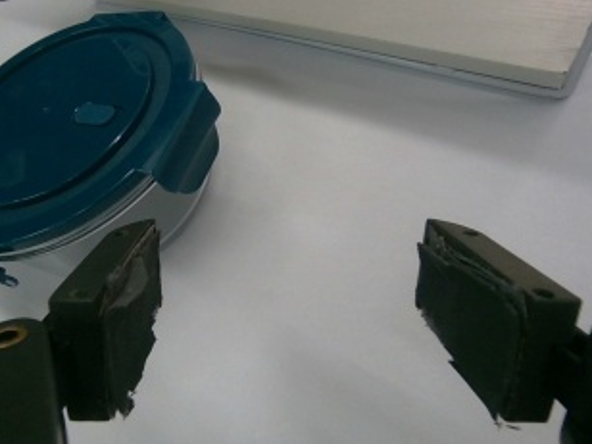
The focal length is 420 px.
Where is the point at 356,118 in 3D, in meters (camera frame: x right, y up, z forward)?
(0.033, 0.058, 0.239)

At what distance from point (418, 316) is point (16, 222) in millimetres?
168

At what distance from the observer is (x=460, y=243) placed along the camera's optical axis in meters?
0.091

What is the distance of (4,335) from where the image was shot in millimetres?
65

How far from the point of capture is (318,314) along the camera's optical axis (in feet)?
0.606

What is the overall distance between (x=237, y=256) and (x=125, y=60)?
111mm

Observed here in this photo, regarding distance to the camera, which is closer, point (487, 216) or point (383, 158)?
point (487, 216)

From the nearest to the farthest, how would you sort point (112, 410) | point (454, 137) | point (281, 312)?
point (112, 410), point (281, 312), point (454, 137)

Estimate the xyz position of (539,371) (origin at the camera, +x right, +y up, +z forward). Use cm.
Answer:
(4.1, -2.5, 7.4)

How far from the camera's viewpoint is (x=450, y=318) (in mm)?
92

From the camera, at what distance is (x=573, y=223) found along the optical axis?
18.4 cm

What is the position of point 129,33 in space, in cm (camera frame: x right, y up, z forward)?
(-8.8, 10.0, 21.3)

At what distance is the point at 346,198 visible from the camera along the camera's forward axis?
0.213 metres

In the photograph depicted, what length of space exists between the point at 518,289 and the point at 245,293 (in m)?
0.139

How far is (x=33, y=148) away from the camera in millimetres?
176

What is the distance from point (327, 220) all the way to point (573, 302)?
141 millimetres

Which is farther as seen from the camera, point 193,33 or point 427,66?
point 193,33

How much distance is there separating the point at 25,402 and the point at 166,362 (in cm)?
14.3

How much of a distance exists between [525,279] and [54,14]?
1.535 ft

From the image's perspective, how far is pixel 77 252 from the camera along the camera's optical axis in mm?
165

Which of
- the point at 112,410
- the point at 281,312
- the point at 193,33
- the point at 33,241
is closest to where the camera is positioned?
the point at 112,410

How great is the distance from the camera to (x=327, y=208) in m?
0.212
